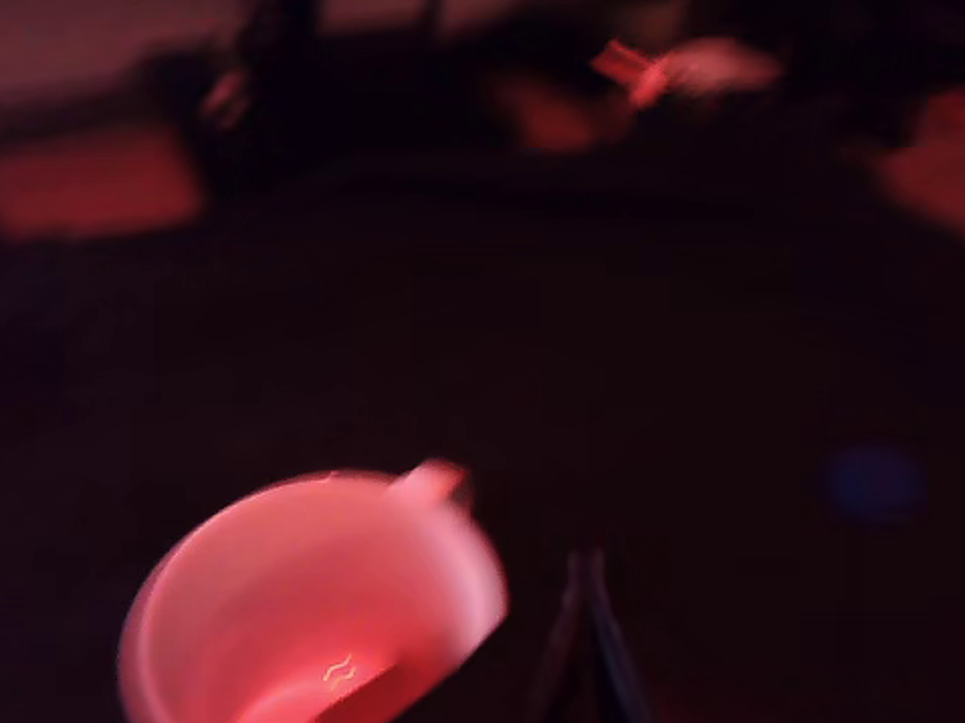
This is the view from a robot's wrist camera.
If the blue capsule at (x=879, y=483) were picked up and set down at the cup at (x=309, y=618), it would have traveled across the image to the left.
The vertical direction in the picture that takes the blue capsule at (x=879, y=483) to the cup at (x=309, y=618) is down.
